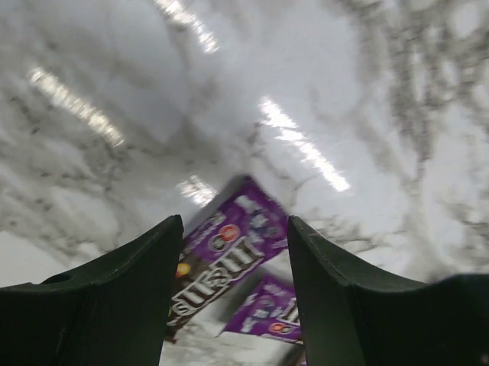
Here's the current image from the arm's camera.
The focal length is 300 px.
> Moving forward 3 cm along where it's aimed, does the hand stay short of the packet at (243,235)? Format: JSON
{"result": false}
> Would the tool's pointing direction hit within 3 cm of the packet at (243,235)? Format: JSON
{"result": false}
